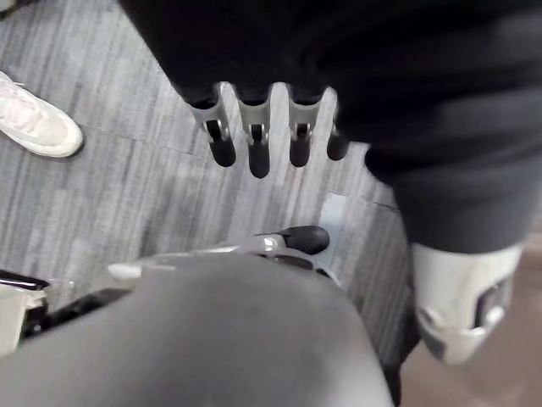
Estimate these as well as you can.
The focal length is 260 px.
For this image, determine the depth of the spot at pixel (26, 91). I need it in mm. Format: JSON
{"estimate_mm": 492}

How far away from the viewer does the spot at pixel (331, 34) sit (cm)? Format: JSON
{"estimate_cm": 5}

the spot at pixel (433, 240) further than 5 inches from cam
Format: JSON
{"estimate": false}

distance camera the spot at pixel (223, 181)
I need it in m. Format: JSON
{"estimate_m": 0.56}

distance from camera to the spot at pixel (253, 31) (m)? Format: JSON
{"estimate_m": 0.06}

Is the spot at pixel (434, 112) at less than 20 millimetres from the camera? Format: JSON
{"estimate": false}

